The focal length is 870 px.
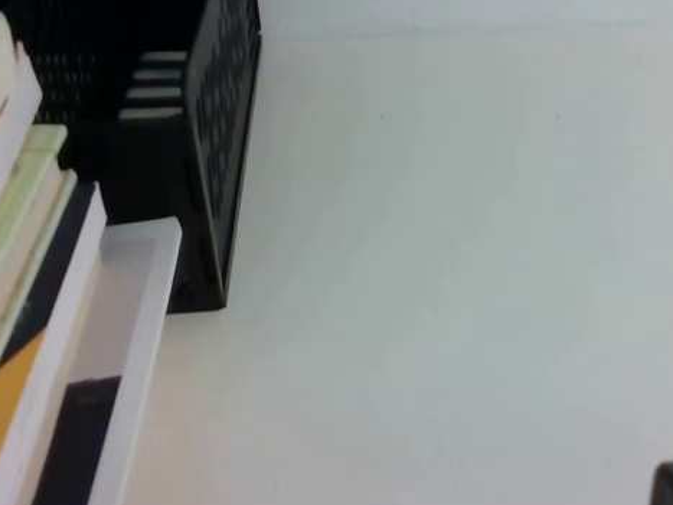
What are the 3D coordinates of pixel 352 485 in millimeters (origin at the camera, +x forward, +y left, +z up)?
(314, -6, -85)

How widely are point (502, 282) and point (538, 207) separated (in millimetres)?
60

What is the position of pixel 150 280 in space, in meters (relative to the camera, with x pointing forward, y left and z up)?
(0.326, 0.069, -0.011)

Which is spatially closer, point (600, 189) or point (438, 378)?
point (438, 378)

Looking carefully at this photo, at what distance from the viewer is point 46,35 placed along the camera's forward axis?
43.6 centimetres

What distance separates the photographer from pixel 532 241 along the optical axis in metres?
0.416

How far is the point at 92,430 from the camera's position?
271mm

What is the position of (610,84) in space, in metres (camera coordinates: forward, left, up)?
(0.528, -0.165, 0.101)

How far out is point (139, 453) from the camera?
328 mm

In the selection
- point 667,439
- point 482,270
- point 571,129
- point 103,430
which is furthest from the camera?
point 571,129

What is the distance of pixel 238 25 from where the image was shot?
0.485m

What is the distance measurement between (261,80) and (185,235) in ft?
0.677

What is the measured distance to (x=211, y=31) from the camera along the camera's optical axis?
39.9 cm

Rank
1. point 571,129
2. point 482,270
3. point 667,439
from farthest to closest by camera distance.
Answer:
point 571,129 → point 482,270 → point 667,439

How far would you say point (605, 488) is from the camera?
310 mm

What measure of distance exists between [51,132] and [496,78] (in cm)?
31.8

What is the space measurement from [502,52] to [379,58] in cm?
7.8

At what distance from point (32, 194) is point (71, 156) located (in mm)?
71

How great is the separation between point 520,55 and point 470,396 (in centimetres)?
28.6

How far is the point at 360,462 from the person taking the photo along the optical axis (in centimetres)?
32.1

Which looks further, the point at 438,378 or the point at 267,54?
the point at 267,54

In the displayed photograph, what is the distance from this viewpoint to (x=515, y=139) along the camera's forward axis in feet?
1.590

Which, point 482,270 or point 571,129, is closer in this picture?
point 482,270
